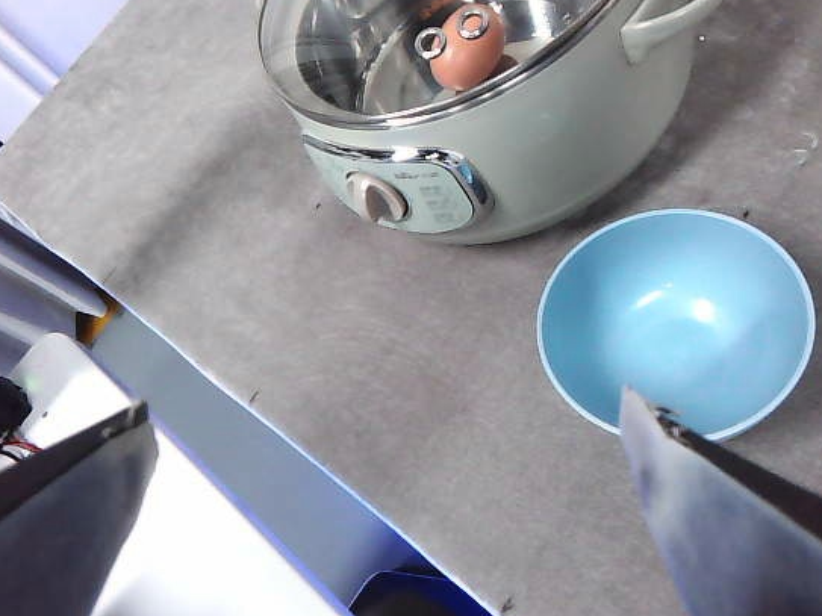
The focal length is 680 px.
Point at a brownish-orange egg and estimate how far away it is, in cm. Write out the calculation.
Position in the image: (471, 52)
Endpoints: (446, 39), (500, 58)
Span in the image = √((500 - 446)² + (58 - 39)²) = 57 px
Actual span ≈ 3.6 cm
Distance from the camera = focal length · actual span / span in the image = 680 · 3.6 / 57 = 42.9 cm
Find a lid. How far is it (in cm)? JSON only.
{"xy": [350, 24], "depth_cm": 46.9}
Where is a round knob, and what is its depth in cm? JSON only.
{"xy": [377, 200], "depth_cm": 38.7}
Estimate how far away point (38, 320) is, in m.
1.59
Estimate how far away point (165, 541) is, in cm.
45.8
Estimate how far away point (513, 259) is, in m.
0.43
